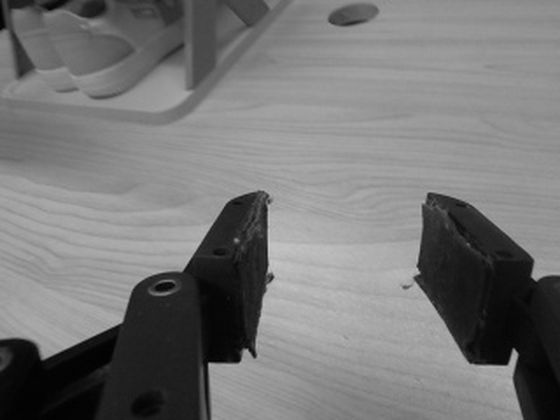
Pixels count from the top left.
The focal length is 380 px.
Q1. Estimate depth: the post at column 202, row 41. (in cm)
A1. The depth is 31.0 centimetres.

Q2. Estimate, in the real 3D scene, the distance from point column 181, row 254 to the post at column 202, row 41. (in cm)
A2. Straight line: 18.5 centimetres.

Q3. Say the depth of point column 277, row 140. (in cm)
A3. About 26.1 centimetres from the camera.

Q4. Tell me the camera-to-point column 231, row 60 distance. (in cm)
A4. About 34.6 centimetres.

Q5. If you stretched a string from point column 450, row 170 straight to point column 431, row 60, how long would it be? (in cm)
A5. Close to 11.9 centimetres.

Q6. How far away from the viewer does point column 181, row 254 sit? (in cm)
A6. Estimated at 21.7 centimetres.

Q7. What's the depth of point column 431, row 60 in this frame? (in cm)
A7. Point column 431, row 60 sits about 27.8 centimetres away.

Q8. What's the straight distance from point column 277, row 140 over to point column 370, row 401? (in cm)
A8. Straight line: 17.3 centimetres.

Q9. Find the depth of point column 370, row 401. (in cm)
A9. Estimated at 14.3 centimetres.

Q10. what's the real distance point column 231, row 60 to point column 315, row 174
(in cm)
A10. Straight line: 17.4 centimetres.

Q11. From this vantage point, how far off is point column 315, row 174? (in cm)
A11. Depth: 23.0 centimetres.

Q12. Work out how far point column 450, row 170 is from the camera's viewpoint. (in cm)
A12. I'd say 20.4 centimetres.

